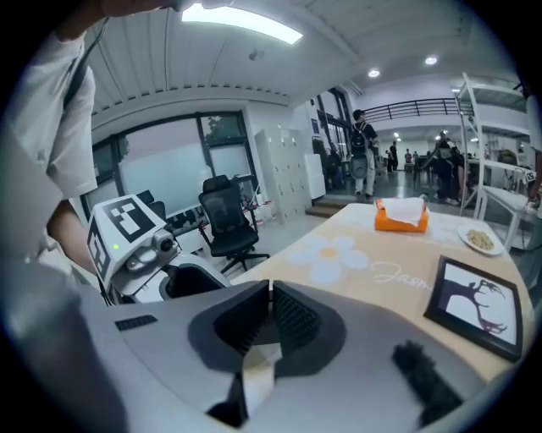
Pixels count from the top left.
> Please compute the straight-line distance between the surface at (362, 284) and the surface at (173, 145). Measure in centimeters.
~295.3 cm
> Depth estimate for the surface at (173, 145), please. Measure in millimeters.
Estimated at 1816 mm.
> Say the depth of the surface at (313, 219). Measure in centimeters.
236.7 cm.
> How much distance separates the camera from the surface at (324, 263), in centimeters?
Roughly 25.5 cm.
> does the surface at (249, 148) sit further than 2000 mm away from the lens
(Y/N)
Y
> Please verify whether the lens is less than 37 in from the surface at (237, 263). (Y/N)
N
